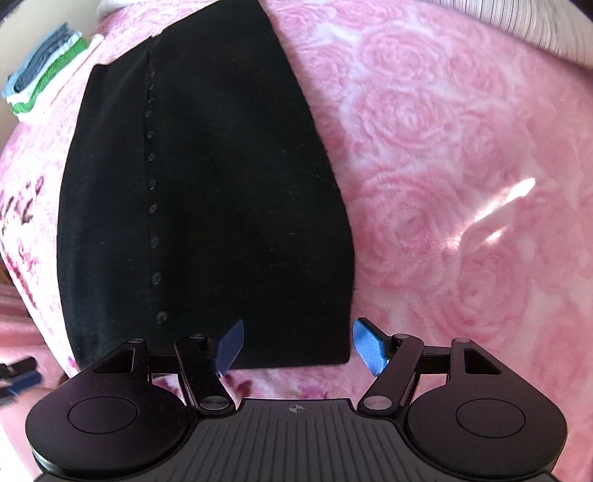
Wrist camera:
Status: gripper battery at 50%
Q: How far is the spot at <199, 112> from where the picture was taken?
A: Looks like 0.290m.
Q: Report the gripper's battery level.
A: 50%
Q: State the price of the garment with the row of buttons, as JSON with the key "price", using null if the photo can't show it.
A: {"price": null}
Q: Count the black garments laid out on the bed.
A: one
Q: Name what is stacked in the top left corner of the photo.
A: folded cloths
